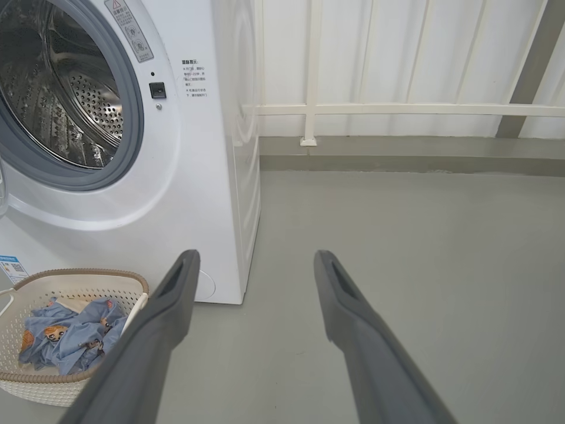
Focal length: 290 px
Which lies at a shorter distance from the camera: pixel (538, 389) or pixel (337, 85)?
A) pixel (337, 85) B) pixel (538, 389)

B

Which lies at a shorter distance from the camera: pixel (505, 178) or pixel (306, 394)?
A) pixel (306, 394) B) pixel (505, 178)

A

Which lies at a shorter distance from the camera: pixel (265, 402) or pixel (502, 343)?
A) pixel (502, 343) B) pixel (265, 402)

B

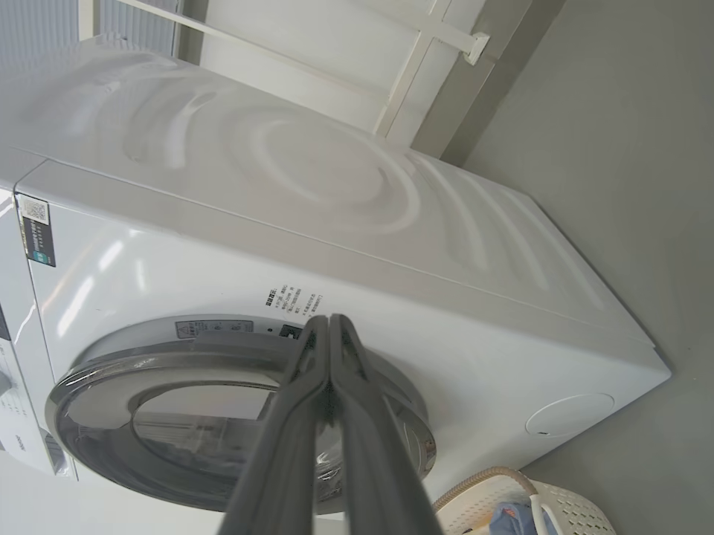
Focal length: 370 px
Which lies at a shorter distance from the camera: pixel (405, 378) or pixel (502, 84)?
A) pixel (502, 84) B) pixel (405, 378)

B

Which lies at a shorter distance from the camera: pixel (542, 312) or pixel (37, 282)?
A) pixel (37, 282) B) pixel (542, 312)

A

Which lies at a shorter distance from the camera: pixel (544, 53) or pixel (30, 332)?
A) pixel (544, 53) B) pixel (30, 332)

B

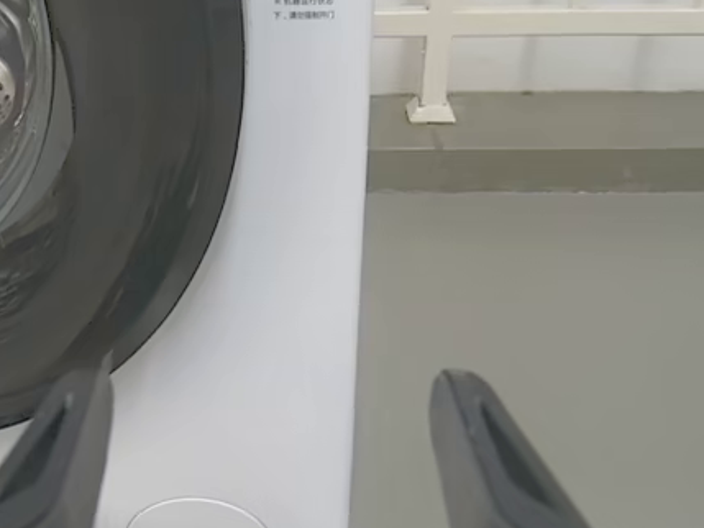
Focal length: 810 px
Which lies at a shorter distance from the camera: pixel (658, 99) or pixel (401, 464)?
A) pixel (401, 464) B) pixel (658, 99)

A

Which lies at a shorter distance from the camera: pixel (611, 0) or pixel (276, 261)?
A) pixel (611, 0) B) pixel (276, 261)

B

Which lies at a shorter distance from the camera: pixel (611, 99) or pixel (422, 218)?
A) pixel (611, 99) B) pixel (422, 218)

B

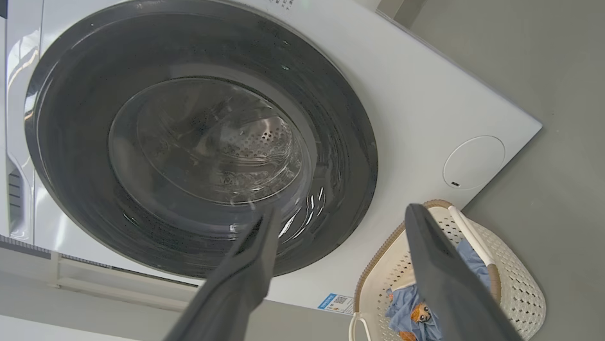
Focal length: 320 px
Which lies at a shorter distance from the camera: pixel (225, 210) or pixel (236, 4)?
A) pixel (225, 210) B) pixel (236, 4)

B

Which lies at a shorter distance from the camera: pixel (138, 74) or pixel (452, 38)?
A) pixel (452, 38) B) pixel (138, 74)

B

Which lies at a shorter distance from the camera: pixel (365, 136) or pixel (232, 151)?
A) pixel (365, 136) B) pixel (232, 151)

A

